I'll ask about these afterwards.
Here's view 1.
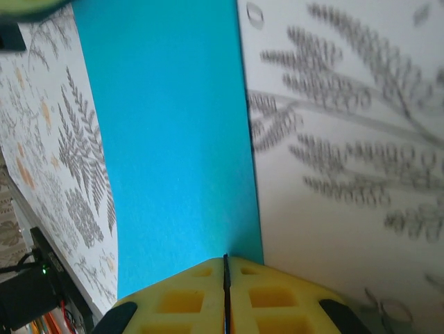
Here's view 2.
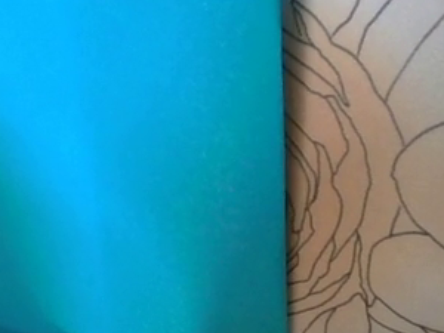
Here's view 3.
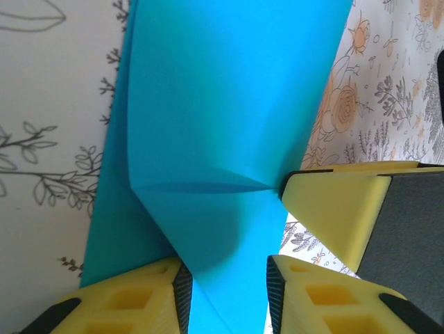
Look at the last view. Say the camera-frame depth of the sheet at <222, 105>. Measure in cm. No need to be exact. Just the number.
9
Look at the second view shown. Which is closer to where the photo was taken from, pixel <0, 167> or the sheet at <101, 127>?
sheet at <101, 127>
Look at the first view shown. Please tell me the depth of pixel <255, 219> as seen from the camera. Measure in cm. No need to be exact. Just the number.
8
